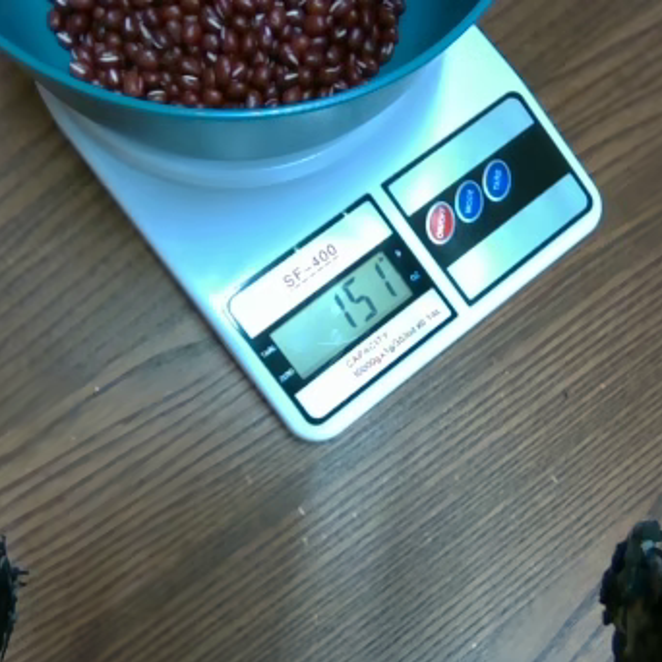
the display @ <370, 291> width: 21 millimeters
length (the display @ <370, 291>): 52 millimeters
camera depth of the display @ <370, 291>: 228 millimeters
